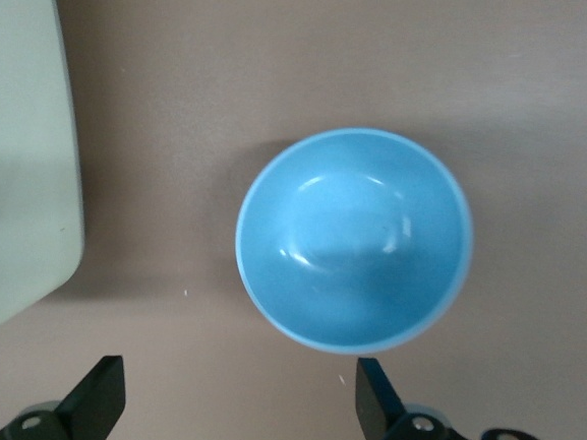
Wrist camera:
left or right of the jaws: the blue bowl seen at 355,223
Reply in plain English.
Right!
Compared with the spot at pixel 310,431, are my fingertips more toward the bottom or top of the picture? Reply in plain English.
The fingertips are nearer the top of the picture than the spot at pixel 310,431.
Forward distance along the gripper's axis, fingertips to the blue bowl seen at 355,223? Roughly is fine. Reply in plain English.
About 106 mm, forward only.
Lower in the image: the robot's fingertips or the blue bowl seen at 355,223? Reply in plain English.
The robot's fingertips are lower in the image.
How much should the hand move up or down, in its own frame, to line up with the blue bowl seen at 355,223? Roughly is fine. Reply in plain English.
Target offset 59 mm up.
